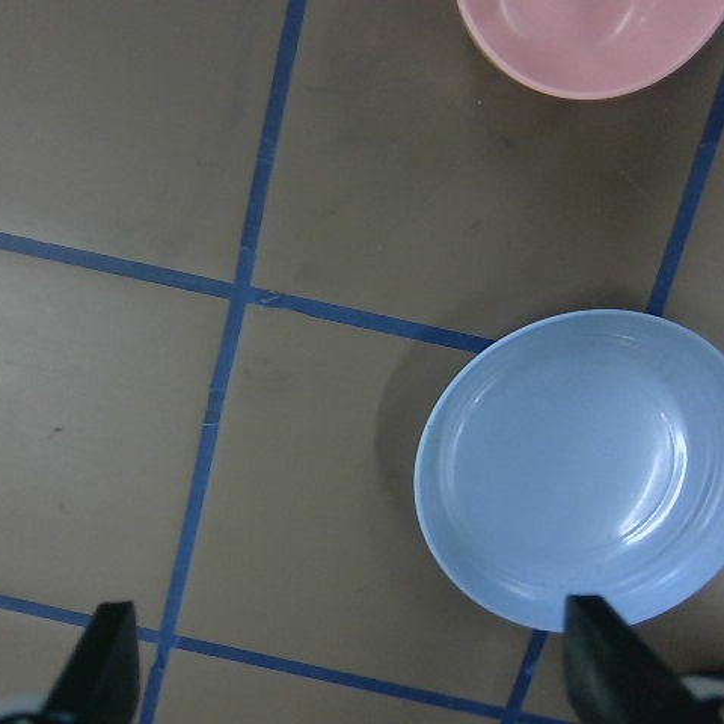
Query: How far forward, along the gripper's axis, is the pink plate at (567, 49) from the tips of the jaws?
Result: 23.0 cm.
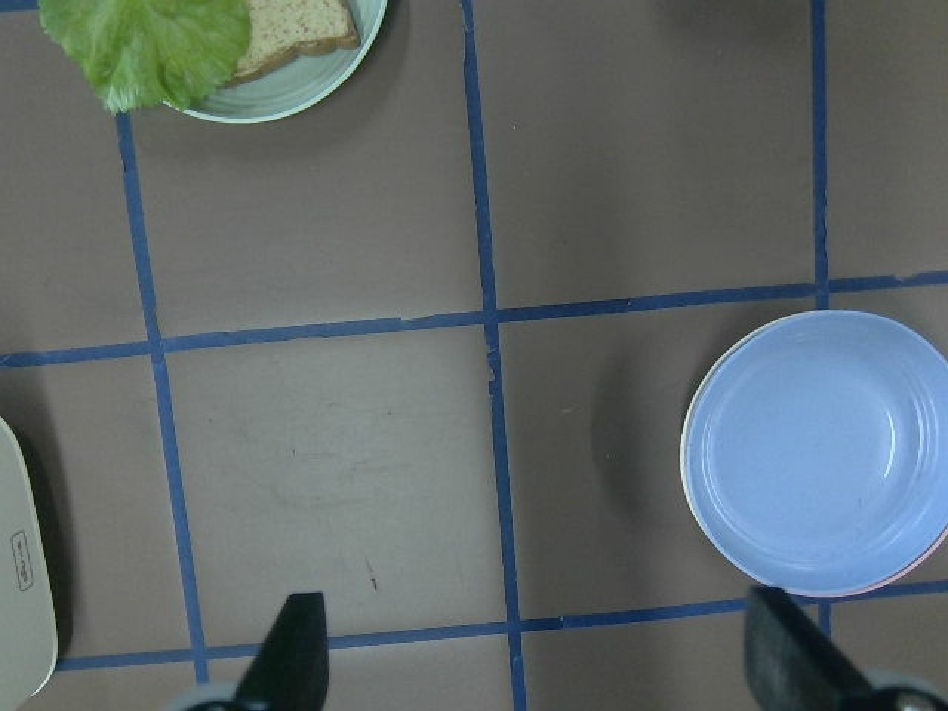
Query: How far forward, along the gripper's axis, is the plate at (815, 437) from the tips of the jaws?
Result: 35.1 cm.
